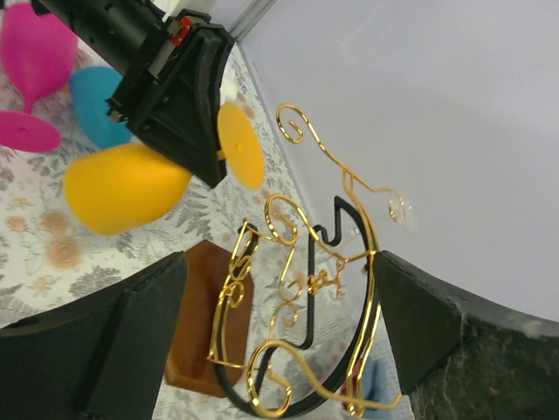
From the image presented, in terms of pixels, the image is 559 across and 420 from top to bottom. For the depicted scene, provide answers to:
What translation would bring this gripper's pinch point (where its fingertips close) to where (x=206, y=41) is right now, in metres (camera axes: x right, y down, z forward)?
(-0.051, -0.137, 0.084)

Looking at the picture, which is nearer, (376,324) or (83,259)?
(376,324)

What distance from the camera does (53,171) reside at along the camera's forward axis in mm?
430

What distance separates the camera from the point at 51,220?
1.327 ft

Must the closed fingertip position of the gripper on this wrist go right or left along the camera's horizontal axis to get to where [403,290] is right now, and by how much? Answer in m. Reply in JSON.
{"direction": "right", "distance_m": 0.041}

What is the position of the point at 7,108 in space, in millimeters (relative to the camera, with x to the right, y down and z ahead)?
(-341, -130, 419)

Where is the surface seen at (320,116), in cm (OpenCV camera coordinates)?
(9.0, -22.8, 80.2)

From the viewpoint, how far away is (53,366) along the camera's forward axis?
63 mm

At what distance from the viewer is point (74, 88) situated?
1.469 ft

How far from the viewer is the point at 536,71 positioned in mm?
550

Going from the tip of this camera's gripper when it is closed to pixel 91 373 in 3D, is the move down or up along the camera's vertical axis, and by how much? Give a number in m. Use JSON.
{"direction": "down", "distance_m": 0.017}

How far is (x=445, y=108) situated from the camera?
638mm

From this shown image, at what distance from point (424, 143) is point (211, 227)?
43.7 cm

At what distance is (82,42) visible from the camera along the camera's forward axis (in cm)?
49.3

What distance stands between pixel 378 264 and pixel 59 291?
0.383m

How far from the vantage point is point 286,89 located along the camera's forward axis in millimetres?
854

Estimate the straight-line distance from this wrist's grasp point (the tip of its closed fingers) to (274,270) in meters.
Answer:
0.514

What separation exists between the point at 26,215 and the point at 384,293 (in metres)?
0.421

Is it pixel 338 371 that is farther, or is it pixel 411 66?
pixel 411 66

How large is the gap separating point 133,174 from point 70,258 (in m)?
0.189

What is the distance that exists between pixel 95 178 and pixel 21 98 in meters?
0.253

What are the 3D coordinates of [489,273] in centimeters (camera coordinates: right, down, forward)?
(37.8, 10.9, 61.9)

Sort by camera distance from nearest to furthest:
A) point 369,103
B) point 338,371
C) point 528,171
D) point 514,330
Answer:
point 514,330 → point 338,371 → point 528,171 → point 369,103

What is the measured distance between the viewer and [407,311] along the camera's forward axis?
0.360ft

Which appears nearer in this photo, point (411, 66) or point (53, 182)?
point (53, 182)

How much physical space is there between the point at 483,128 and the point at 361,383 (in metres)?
0.521

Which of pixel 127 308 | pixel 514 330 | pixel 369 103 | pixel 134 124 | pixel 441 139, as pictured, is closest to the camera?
pixel 514 330
